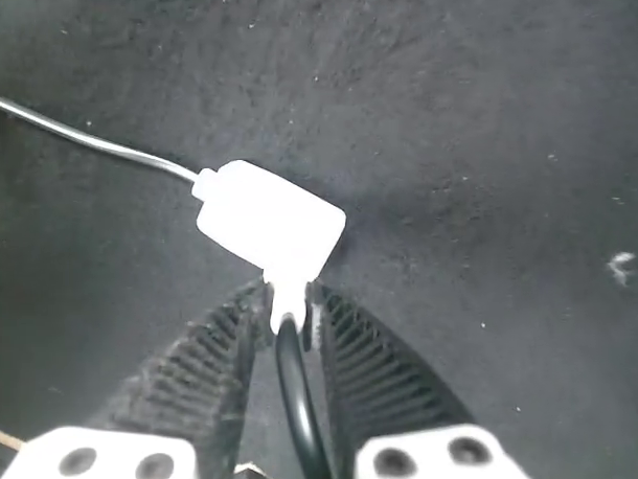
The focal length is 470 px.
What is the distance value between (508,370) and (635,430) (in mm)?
68

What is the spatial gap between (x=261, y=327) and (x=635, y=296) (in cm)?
16.0

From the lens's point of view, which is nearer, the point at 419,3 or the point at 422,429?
the point at 422,429

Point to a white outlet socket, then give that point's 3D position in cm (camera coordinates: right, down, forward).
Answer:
(270,220), at (-1.6, -0.6, 15.3)

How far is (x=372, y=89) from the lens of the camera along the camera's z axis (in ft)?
0.554

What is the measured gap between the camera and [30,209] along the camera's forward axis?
186mm

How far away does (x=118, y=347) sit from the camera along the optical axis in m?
0.205

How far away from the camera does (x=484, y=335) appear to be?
0.657 ft

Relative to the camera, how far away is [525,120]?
0.172 meters

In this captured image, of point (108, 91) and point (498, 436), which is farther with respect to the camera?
point (498, 436)

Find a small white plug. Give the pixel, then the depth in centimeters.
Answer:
(287, 290), 13.7 centimeters

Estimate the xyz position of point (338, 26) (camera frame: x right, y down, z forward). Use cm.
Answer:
(0.7, -7.3, 16.2)

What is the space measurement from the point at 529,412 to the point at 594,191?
0.100 meters

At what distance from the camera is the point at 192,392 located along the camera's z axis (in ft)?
0.288

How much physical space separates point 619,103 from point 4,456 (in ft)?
0.996

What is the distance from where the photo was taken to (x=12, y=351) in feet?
0.678

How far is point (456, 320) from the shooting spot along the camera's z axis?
0.198m

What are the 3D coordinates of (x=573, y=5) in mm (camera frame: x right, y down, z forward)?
(86, -79, 160)

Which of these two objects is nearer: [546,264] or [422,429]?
[422,429]
